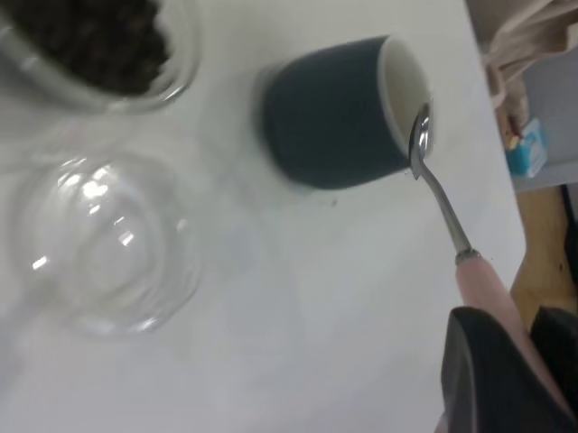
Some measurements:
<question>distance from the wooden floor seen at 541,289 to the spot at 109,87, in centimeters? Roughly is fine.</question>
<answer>approx. 337 cm</answer>
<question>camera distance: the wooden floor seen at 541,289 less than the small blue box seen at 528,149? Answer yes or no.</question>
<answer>no</answer>
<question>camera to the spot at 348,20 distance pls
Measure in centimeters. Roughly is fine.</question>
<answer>approx. 50 cm</answer>
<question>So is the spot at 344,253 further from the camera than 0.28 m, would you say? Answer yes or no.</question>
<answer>yes</answer>
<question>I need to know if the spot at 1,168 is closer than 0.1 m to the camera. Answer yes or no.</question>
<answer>no</answer>
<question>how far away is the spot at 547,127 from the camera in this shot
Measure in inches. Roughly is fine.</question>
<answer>approx. 59 in</answer>
